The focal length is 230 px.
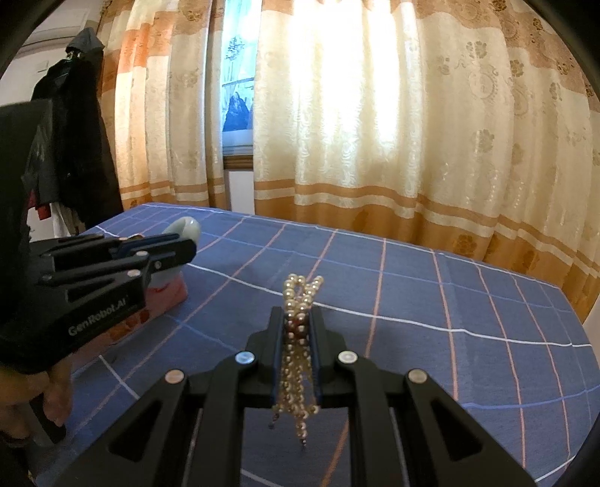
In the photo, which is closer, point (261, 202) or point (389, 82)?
point (389, 82)

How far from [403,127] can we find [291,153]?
387 mm

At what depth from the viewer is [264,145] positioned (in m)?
0.700

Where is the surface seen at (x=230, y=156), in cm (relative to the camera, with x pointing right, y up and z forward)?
(-26.1, 41.7, 87.2)

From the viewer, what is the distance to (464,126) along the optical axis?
1.480ft

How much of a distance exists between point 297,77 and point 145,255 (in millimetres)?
728

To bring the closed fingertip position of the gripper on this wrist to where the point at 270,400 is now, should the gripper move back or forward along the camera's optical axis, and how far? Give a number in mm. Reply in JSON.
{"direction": "back", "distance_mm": 67}

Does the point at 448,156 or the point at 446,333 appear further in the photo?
the point at 448,156

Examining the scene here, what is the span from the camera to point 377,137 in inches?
24.23

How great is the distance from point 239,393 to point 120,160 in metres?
1.323

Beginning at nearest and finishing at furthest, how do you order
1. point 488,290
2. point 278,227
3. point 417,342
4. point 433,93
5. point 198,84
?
point 417,342, point 488,290, point 278,227, point 433,93, point 198,84

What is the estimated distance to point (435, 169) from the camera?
558mm

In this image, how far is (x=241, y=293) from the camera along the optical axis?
262 mm

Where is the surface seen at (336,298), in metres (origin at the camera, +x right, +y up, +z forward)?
(0.050, -0.048, 0.257)

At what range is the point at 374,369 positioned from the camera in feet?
0.220

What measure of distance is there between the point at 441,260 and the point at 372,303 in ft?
0.595

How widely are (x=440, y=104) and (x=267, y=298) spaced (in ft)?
2.325

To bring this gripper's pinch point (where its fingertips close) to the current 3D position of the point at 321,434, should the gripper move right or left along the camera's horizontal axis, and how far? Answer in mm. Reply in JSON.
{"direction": "right", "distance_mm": 19}

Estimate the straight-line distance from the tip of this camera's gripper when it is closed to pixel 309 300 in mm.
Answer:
14

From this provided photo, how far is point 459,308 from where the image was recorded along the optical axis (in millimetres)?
226

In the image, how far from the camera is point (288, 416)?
0.137 m

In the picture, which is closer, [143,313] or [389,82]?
[143,313]

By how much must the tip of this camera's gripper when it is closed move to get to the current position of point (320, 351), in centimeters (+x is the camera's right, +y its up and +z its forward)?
(0.9, 0.2, -5.2)

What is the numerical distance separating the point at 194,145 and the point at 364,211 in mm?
660

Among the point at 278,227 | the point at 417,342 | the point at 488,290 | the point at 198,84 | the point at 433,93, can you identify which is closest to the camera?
the point at 417,342

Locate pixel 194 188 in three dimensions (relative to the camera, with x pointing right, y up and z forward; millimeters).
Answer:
(-380, 262, 810)

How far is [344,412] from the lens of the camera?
139 mm
